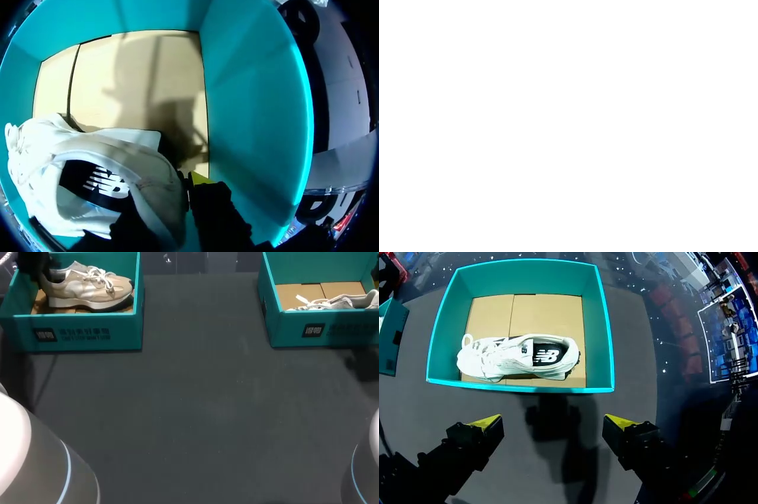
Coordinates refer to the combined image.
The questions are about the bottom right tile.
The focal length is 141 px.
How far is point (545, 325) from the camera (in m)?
0.38
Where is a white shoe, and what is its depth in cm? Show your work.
Position in the image: (517, 356)
Edges: (518, 336), (518, 374)
Apparent size = 374 − 336 = 38 px
Real size ≈ 7.4 cm
Depth = focal length × real size ÷ apparent size = 141 × 7.4 ÷ 38 = 27.5 cm
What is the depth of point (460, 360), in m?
0.28
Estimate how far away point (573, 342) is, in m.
0.24
